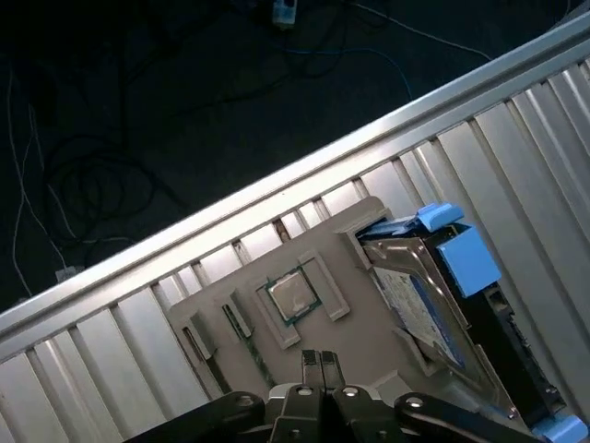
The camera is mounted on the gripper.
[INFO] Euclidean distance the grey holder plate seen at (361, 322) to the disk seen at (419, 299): 10.9 cm
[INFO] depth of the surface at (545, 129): 33.3 cm
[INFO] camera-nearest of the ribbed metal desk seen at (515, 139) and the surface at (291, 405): the surface at (291, 405)
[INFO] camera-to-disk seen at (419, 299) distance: 21.1 cm
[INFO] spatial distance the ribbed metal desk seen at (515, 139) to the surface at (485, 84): 5.8 cm
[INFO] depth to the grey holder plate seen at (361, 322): 31.2 cm
